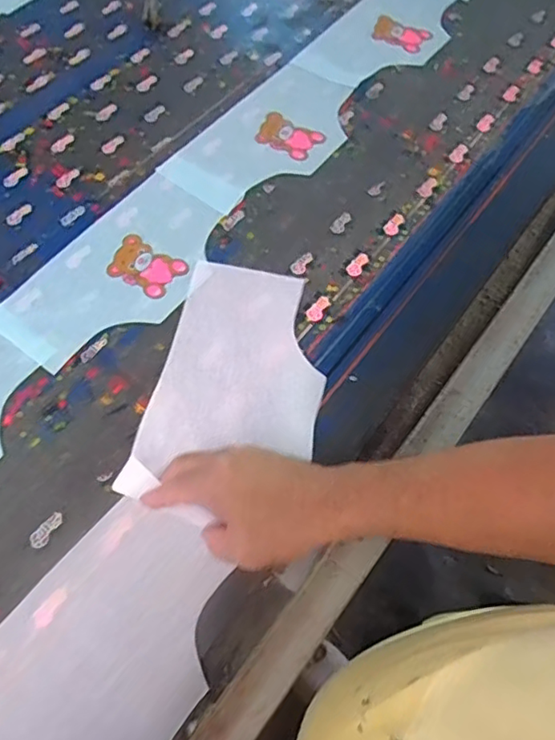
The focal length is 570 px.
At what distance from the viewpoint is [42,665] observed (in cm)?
45.6

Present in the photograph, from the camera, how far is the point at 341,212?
0.68 meters

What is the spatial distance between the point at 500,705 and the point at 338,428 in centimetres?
30.5

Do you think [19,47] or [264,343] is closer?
[264,343]

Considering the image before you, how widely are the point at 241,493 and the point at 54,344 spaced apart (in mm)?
304

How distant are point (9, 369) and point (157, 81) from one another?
1.555ft

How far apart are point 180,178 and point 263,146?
12.0 cm

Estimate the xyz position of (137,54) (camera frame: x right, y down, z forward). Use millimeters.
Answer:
(-204, -459, 828)

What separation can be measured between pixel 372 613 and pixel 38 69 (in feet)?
4.33

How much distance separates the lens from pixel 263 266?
25.56 inches

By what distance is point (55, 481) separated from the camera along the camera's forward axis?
52.3 centimetres

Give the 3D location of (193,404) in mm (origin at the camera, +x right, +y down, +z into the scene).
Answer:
(-82, 34, 554)

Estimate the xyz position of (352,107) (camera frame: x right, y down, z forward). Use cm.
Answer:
(10.3, -35.9, 77.9)

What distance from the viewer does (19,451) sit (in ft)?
1.76

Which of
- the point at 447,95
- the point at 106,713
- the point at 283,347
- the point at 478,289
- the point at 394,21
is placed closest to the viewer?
the point at 106,713

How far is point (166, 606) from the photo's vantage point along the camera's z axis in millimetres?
481

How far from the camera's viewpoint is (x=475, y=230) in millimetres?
704

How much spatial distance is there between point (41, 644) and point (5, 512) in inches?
4.65

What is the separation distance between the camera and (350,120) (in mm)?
765

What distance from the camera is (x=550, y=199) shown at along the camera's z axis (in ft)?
2.47

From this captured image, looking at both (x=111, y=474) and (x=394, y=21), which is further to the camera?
(x=394, y=21)

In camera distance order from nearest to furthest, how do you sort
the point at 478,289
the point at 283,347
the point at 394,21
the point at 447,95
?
the point at 283,347, the point at 478,289, the point at 447,95, the point at 394,21

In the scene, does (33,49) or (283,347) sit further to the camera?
(33,49)
